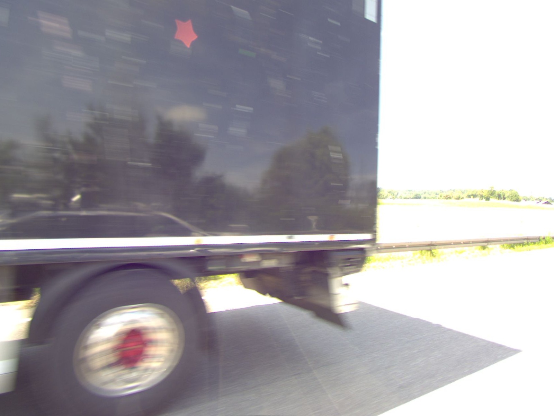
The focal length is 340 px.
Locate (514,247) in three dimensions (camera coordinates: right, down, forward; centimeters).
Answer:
(1006, 163, 1492)

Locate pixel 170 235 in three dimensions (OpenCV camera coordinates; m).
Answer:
(-0.75, 0.18, 2.37)

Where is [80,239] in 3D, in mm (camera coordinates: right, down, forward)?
(-1194, 184, 2015)

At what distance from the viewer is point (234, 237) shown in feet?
8.85

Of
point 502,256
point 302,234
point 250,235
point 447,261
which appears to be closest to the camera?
point 250,235

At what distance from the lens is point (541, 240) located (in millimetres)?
17127

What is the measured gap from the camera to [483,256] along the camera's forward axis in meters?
11.7

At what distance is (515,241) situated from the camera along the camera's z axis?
1569 centimetres

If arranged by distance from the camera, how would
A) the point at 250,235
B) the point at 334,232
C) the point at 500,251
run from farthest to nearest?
the point at 500,251, the point at 334,232, the point at 250,235

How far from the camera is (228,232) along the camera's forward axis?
265 cm

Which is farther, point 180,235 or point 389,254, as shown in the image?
point 389,254

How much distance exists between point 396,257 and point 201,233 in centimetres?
262

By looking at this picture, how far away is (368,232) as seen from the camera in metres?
3.58

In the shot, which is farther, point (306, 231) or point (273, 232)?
point (306, 231)

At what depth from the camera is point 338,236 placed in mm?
3357

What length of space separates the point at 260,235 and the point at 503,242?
15.7 meters

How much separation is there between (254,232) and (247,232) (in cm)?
7

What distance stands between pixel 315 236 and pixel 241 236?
77 cm

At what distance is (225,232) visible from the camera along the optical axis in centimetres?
265

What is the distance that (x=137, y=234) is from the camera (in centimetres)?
222

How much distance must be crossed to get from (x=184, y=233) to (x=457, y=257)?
11.1 metres

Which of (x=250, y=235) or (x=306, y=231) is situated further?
(x=306, y=231)

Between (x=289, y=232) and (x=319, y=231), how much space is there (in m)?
0.33
